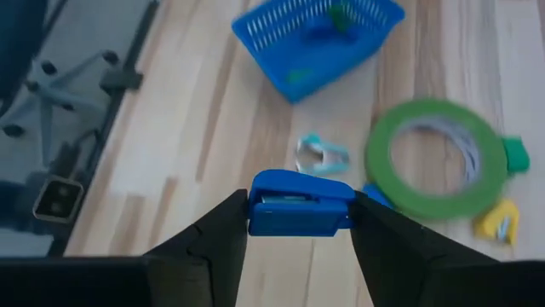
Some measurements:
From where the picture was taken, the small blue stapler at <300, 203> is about 9.7cm away.
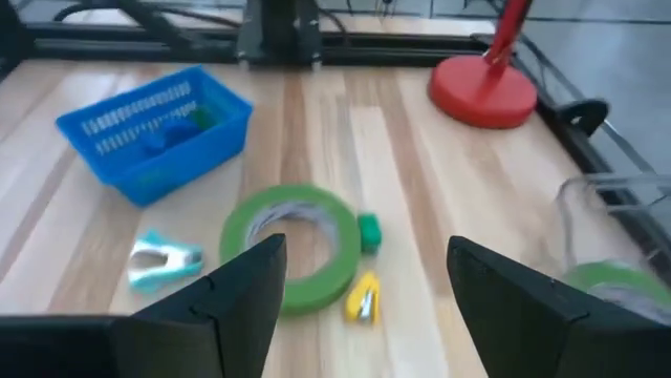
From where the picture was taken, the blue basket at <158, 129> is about 39.1cm away.
